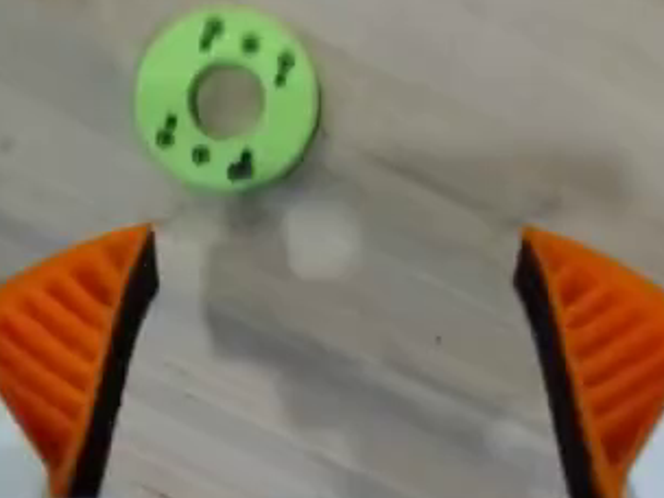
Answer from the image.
Comparing pixel <241, 424> and pixel <643, 477>, the smaller distance from the camera belongs to pixel <643, 477>.
Pixel <256, 361> is at a depth of 0.417 metres.
Pixel <300, 239> has a depth from the camera of 0.411 metres.
The picture puts pixel <610, 250> at a depth of 0.420 metres.
Along the camera's viewing axis, pixel <167, 188> is 0.405 metres out.
The Euclidean distance from pixel <169, 409> to pixel <300, 239> measures 0.111 metres.
The range from the camera to pixel <169, 409> is 0.418 metres.
